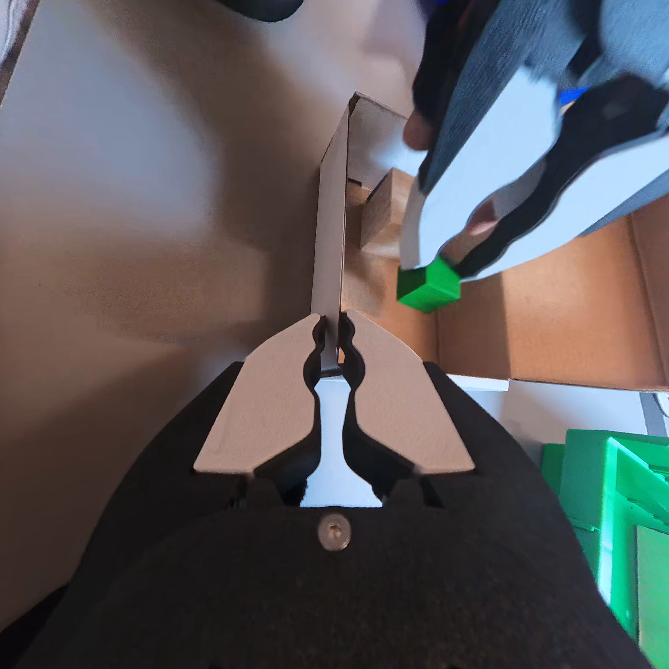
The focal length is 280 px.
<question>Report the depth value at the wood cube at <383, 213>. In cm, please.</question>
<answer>17 centimetres, roughly.</answer>
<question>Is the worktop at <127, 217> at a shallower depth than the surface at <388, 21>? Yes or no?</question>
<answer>yes</answer>
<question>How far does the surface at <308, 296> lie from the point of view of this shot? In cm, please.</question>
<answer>Close to 18 centimetres.</answer>
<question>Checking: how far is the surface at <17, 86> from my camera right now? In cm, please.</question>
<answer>It's roughly 14 centimetres from the lens.</answer>
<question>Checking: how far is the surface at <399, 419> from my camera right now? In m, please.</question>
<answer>Close to 0.08 metres.</answer>
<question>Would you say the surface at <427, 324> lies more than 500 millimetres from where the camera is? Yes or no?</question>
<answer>no</answer>
